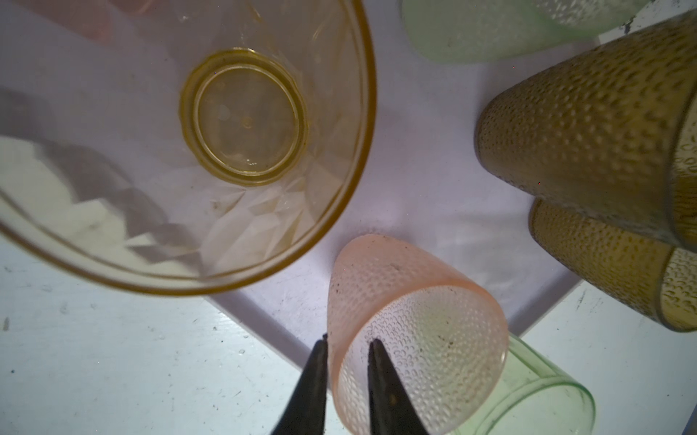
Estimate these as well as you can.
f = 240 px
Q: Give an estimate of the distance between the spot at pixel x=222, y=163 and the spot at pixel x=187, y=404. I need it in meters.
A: 0.160 meters
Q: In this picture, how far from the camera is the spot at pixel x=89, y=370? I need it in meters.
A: 0.149 meters
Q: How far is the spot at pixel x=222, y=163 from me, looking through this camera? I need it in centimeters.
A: 13.4 centimeters
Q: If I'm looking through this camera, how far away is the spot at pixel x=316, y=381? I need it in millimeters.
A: 72 millimeters
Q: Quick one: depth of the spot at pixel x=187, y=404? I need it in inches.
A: 6.7 inches
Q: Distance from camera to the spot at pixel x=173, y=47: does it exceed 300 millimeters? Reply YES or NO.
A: NO
